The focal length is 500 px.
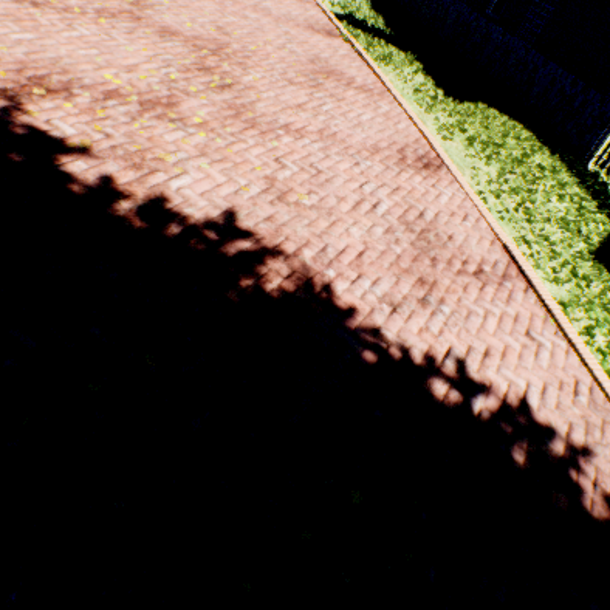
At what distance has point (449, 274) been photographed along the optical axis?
5809 mm

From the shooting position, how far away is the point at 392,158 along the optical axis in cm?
733

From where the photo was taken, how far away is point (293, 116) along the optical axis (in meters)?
7.15

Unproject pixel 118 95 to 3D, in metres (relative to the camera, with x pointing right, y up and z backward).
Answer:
(-2.26, 2.58, -5.93)

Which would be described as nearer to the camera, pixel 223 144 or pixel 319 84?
pixel 223 144

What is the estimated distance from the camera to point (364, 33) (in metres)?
12.0

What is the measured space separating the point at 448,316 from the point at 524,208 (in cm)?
365

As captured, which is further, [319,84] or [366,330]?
[319,84]

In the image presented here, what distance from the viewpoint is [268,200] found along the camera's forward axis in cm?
553

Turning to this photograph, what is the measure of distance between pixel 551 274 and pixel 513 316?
1573 mm

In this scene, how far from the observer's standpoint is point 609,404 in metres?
5.28

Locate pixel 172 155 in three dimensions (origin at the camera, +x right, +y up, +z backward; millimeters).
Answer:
(-1454, 1686, -5457)

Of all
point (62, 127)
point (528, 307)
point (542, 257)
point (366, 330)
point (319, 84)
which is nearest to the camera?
point (366, 330)

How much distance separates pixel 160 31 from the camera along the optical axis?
7.64 meters

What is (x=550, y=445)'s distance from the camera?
464 cm

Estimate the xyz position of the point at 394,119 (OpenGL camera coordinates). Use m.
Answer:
(1.62, 3.36, -8.47)

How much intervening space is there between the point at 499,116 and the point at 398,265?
6892mm

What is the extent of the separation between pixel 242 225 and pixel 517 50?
11154 millimetres

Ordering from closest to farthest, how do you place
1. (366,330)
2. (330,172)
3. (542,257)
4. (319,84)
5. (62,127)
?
(366,330) → (62,127) → (330,172) → (542,257) → (319,84)

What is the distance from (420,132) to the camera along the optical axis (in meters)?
8.46

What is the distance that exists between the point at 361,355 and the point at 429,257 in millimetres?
1960

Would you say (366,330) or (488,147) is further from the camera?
(488,147)

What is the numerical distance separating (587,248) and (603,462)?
4066 millimetres
